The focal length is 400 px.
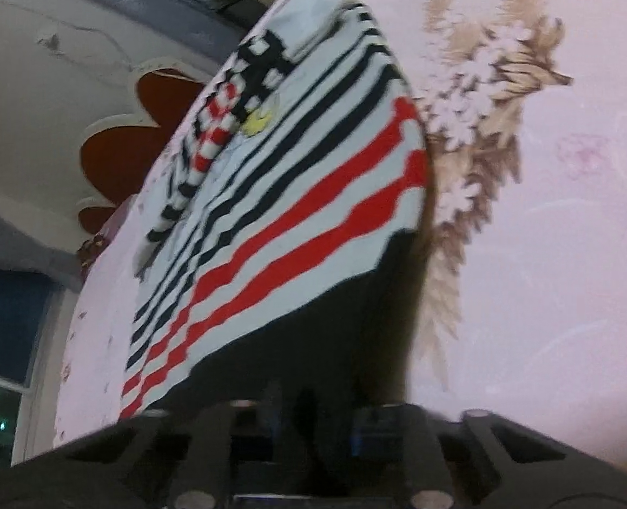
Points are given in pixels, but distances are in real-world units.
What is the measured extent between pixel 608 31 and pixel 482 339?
0.127 meters

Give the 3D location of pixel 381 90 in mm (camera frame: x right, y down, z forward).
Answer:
(36, -90, 205)

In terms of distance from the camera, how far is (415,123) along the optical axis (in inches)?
6.79

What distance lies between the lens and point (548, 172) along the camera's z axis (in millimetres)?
114

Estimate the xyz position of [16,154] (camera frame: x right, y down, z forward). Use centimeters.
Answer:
(-181.8, -66.5, 194.2)

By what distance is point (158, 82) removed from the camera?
1.740m

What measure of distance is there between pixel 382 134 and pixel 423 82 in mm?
35

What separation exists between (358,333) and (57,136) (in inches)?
95.21

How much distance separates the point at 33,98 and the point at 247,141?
2.138 metres

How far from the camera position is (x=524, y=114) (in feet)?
0.421

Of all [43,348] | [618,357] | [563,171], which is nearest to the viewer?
[618,357]

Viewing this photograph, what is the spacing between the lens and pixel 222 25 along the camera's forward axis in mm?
1505

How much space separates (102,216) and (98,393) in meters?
2.088

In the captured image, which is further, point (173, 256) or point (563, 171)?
point (173, 256)

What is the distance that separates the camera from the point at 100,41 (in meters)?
1.557

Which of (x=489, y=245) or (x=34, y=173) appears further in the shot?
(x=34, y=173)

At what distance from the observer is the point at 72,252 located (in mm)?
2293

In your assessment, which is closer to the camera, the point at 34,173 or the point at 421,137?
the point at 421,137

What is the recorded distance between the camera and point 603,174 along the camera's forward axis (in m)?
0.097

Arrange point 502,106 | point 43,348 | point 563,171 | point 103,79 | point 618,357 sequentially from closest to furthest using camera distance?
point 618,357 → point 563,171 → point 502,106 → point 103,79 → point 43,348

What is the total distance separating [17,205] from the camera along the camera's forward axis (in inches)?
86.14

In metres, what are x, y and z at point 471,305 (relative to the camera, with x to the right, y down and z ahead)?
(0.050, 0.016, 0.121)

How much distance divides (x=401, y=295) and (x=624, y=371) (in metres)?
0.085
